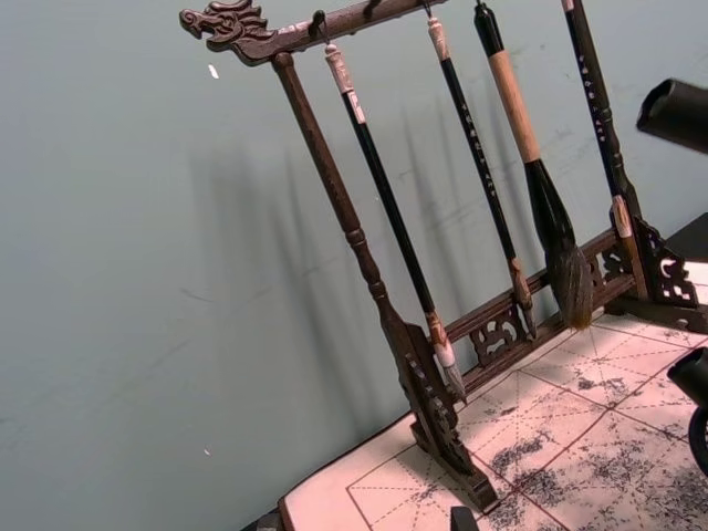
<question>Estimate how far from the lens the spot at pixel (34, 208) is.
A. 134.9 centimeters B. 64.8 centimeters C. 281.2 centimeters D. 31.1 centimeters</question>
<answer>D.</answer>
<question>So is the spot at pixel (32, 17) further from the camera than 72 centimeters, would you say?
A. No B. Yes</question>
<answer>A.</answer>
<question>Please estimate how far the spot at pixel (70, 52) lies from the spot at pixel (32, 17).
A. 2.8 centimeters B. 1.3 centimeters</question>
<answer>A.</answer>
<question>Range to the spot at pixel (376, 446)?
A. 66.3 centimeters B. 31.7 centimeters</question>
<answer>B.</answer>
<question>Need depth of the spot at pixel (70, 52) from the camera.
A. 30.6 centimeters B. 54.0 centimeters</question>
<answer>A.</answer>
